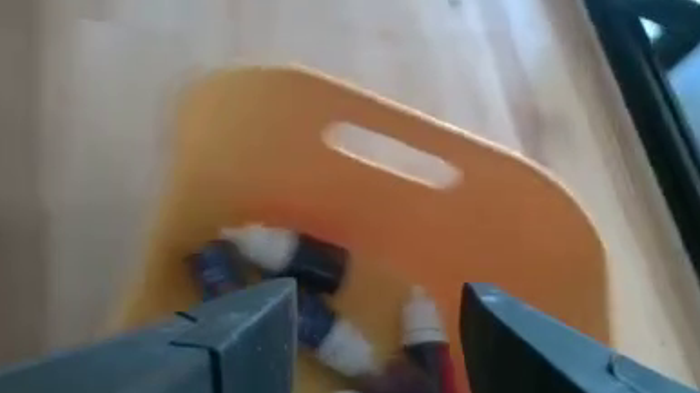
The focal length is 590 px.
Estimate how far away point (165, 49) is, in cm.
26.8
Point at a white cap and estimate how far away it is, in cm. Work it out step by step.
Location: (269, 245)
Opposite edges: (222, 231), (293, 255)
Span in pixels = √((293 - 222)² + (255 - 231)²) = 75 px
Real span ≈ 2.8 cm
Depth = focal length · real span / span in pixels = 590 · 2.8 / 75 = 22.0 cm
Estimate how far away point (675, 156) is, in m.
0.346
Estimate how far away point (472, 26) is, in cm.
35.6
